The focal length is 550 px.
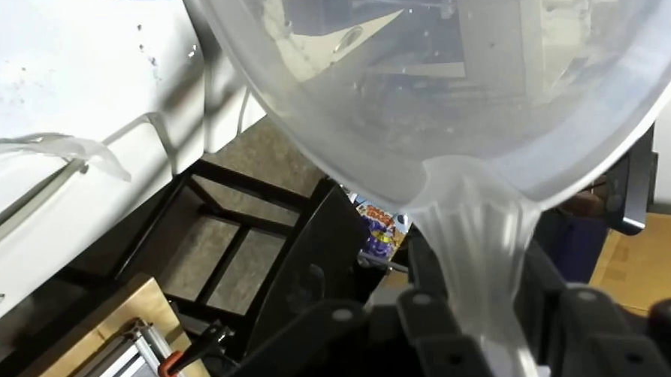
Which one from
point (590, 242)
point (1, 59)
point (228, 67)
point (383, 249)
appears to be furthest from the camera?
point (383, 249)

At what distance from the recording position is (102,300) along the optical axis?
752 mm

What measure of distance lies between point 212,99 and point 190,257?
1.011 meters

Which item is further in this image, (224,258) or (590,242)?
(590,242)

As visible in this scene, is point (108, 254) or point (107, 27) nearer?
point (107, 27)

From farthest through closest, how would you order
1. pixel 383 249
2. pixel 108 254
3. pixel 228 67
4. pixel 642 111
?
pixel 383 249 → pixel 108 254 → pixel 228 67 → pixel 642 111

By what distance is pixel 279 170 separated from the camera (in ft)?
6.510

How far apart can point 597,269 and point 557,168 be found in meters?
1.802

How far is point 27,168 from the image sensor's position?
509 millimetres

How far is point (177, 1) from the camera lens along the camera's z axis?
59.7 centimetres

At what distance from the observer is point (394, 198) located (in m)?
0.164

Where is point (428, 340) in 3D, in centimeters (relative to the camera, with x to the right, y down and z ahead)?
(1.7, 2.8, 10.1)

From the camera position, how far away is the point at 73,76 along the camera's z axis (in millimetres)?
526

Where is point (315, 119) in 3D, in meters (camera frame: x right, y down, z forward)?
(-0.006, -0.022, 0.175)

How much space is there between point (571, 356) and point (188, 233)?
1.552 meters

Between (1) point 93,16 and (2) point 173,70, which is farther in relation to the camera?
(2) point 173,70

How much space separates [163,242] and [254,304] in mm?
454

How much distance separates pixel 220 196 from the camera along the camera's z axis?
5.453 ft

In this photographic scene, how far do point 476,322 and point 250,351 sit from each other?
40.93 inches

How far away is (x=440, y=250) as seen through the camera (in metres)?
0.150

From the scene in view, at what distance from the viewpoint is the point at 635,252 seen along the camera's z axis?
1763mm

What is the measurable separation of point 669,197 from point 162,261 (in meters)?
1.973

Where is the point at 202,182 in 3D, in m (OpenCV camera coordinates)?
(-0.375, -0.015, 1.597)
